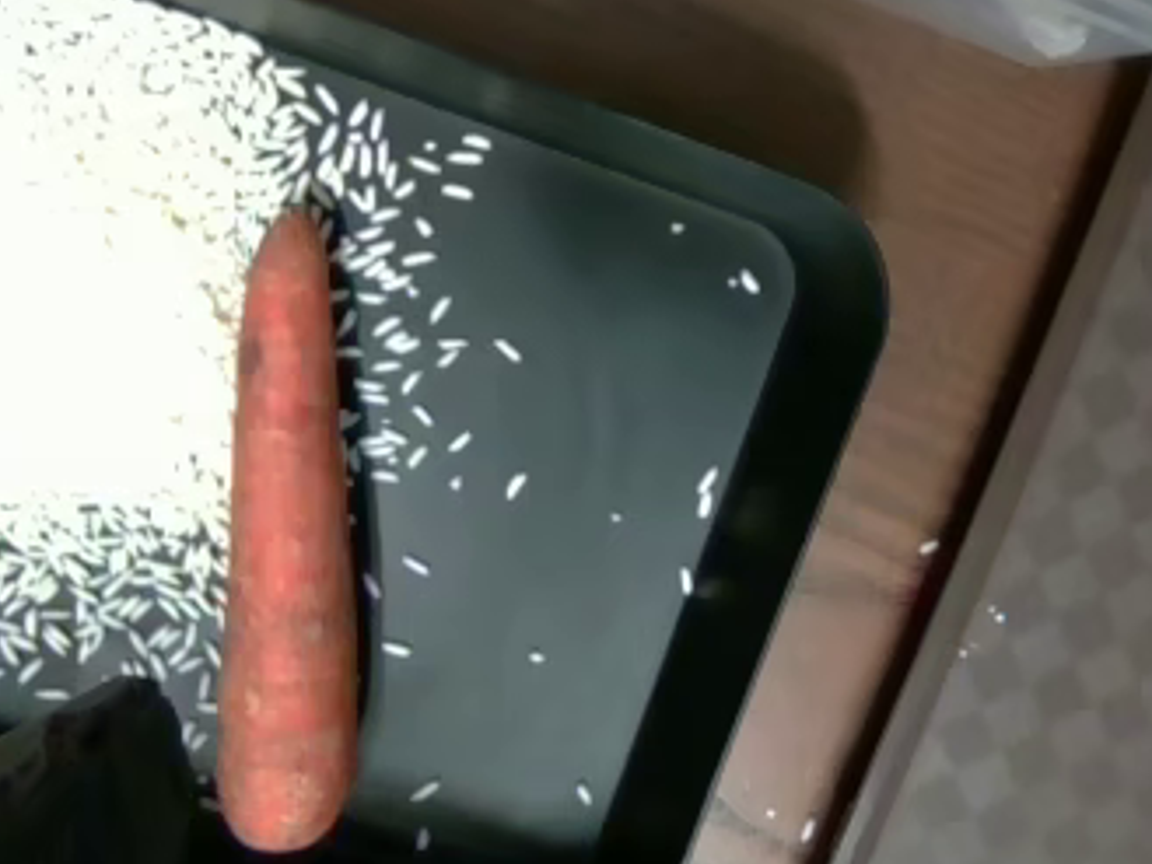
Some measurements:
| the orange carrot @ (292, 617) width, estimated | 0.9 inches |
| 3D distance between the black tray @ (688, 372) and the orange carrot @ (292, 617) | 3.8 inches |
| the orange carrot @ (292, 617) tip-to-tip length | 5.1 inches |
